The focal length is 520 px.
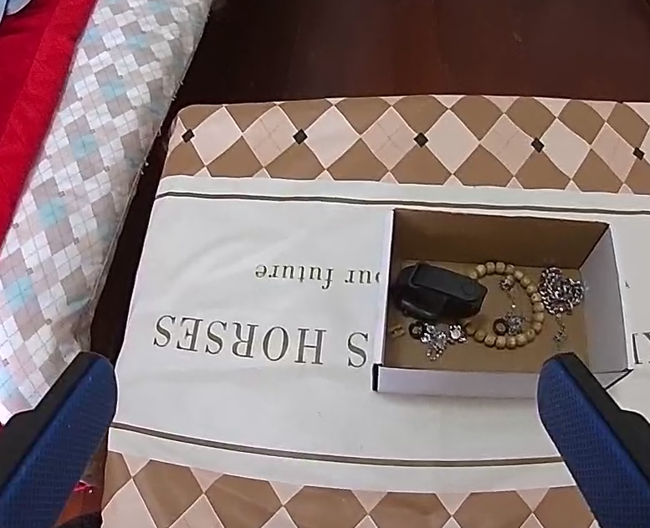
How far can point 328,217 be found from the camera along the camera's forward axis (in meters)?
0.463

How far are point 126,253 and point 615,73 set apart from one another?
1.254 m

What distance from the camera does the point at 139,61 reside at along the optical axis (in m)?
0.590

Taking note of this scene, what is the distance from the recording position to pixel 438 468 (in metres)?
0.355

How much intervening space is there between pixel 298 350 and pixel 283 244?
0.099m

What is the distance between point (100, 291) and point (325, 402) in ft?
0.923

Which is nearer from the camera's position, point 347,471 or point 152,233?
point 347,471

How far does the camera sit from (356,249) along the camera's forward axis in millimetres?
446

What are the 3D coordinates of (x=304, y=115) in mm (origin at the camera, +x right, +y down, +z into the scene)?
(-22, -154, 522)

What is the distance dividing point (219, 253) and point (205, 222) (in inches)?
1.51

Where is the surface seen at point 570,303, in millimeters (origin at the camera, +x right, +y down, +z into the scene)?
(205, 37, 398)

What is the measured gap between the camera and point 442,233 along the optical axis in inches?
15.71

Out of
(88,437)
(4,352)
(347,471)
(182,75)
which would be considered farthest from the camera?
(182,75)

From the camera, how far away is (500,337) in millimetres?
390

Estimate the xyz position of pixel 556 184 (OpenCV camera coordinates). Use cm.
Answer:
(22.6, -7.3, 46.0)

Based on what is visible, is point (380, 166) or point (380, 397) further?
point (380, 166)

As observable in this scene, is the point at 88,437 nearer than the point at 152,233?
Yes

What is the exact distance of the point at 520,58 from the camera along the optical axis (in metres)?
1.178

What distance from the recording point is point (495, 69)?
3.809 ft

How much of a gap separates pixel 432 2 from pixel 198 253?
1.197 m

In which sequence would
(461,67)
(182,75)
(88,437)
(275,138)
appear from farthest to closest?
(461,67)
(182,75)
(275,138)
(88,437)

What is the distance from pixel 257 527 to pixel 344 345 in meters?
0.160

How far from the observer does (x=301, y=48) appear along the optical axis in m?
1.238
